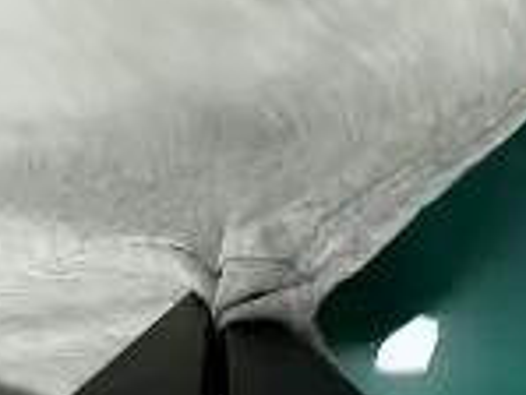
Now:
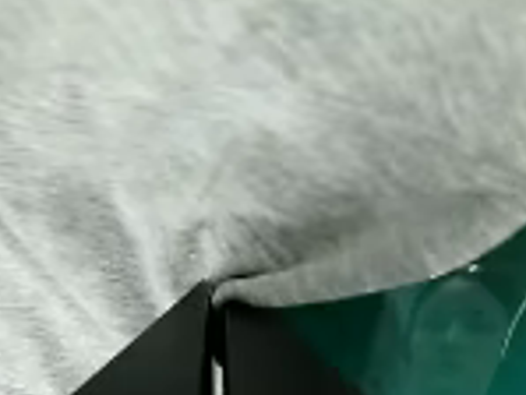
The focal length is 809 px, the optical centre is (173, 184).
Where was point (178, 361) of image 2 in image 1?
on the gripper
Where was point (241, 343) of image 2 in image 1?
on the gripper
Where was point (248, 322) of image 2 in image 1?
on the gripper
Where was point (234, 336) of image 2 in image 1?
on the gripper
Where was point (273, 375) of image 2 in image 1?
on the gripper
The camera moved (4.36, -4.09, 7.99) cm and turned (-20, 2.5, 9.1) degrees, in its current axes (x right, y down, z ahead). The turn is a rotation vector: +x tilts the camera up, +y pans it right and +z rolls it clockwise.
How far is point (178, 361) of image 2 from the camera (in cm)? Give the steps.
In image 1: it moves with the camera, so can't triangulate
Depth: about 12.7 cm
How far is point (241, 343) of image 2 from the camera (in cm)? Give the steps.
In image 1: it moves with the camera, so can't triangulate
Depth: about 13.4 cm
